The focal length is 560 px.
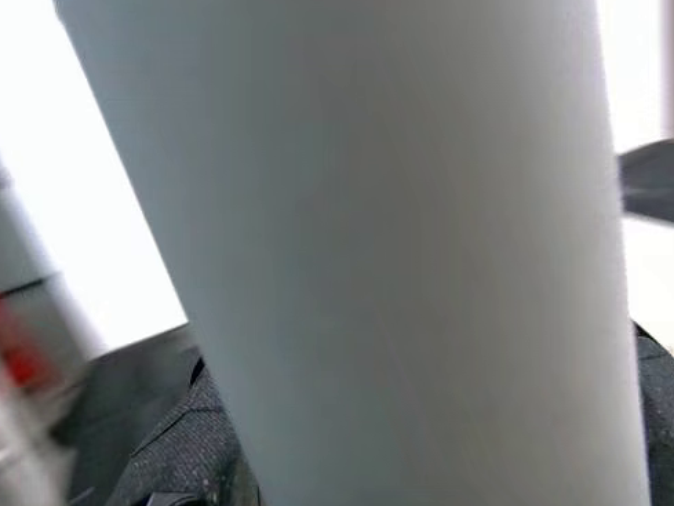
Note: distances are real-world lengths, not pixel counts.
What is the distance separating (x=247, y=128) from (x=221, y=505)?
42mm

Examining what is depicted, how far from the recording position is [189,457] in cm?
6.6

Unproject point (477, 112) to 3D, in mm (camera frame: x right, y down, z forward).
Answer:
(11, -11, 44)

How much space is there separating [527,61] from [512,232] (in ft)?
0.046

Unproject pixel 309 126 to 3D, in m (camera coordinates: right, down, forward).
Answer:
(-0.002, -0.010, 0.045)

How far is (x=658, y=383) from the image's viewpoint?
0.219 feet

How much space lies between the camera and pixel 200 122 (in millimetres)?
47

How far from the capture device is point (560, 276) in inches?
1.94

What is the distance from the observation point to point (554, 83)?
0.151ft

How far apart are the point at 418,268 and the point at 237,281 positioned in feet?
0.056

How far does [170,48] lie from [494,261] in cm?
3.2

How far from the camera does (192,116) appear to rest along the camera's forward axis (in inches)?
1.88

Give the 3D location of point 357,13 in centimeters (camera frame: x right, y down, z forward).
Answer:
(0.2, -1.8, 4.2)

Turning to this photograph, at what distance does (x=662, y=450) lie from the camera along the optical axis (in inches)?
2.34

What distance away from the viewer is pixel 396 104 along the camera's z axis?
4.4 cm

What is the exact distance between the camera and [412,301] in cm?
4.8
